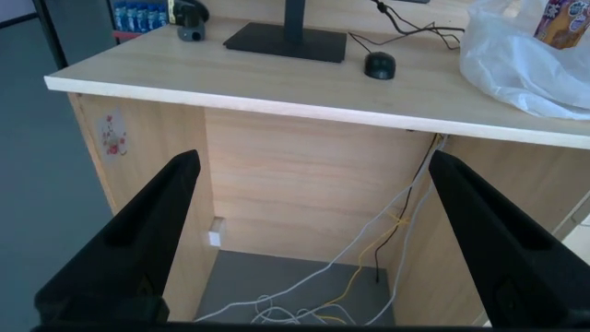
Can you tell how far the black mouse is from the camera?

Approximately 49.0 cm

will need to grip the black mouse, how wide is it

Approximately 4.9 cm

